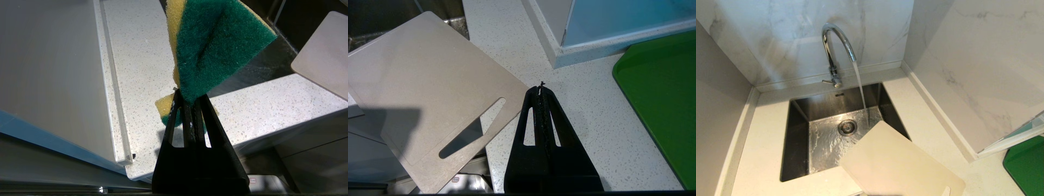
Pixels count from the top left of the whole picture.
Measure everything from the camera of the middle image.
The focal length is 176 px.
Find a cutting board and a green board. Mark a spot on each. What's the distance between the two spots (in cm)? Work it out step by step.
Cutting board: pixel (429, 89), depth ≈ 34.5 cm
Green board: pixel (661, 95), depth ≈ 34.1 cm
Offset across the image ≈ 45.5 cm
Depth offset = 34.5 − 34.1 = 0.4 cm
Straight-line distance = √(offset across the image² + depth offset²) = √(45.5² + 0.4²) = 45.5 cm
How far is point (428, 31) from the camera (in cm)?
41.8
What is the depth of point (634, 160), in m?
0.28
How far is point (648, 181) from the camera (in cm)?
26.9
